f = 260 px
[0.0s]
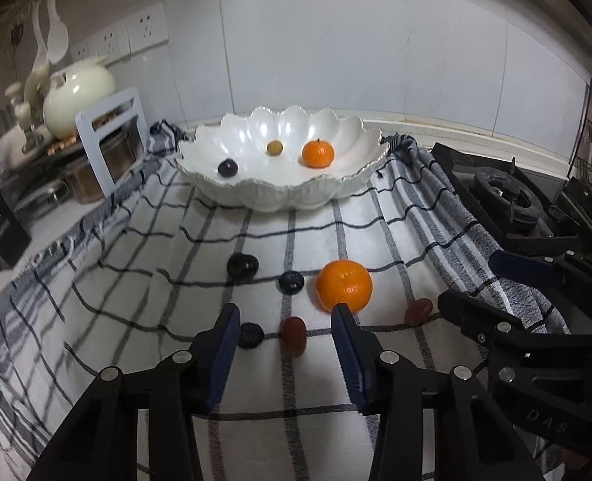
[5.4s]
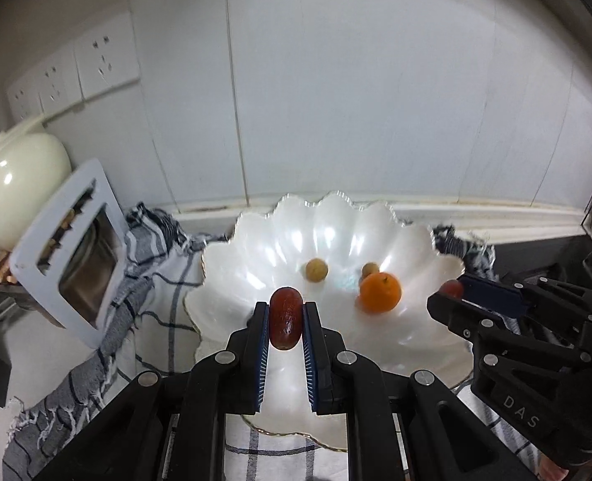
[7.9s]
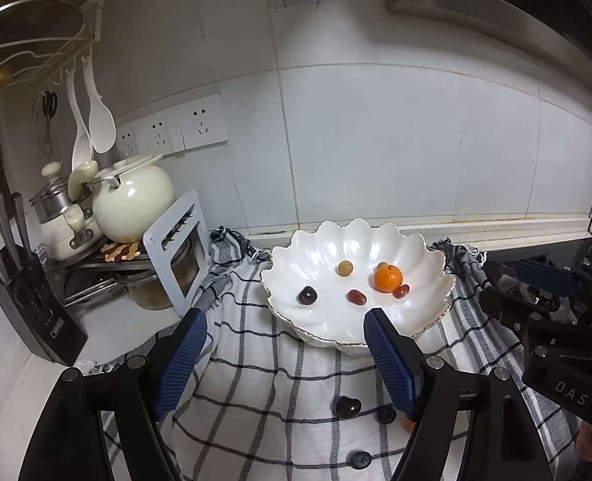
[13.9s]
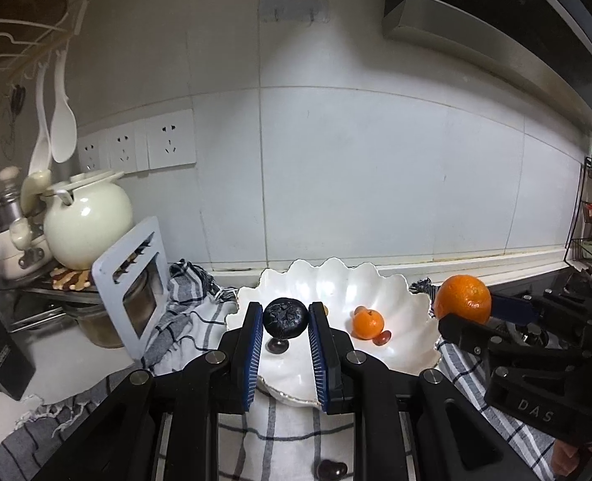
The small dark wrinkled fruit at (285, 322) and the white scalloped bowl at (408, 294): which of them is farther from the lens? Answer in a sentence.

The farther one is the white scalloped bowl.

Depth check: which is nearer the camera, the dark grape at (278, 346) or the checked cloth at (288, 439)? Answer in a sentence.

It's the checked cloth.

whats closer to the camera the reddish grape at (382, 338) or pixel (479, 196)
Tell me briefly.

The reddish grape at (382, 338), I think.

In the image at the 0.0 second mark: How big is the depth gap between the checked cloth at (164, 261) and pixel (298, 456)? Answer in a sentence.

The checked cloth at (164, 261) is 11.6cm farther back.

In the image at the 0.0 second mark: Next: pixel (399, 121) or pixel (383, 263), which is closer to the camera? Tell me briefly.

Pixel (383, 263), it seems.

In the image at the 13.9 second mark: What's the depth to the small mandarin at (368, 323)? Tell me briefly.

Approximately 33.8cm.

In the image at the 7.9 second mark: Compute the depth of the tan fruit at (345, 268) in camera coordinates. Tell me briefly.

About 43.0cm from the camera.

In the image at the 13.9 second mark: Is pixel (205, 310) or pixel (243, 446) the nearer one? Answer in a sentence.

Pretty sure it's pixel (243, 446).

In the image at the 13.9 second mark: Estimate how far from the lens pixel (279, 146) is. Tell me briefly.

37.9cm, roughly.

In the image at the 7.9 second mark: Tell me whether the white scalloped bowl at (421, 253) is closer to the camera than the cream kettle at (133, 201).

No

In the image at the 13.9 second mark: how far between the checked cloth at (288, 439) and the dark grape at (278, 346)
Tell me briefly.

Somewhere around 13.0cm.

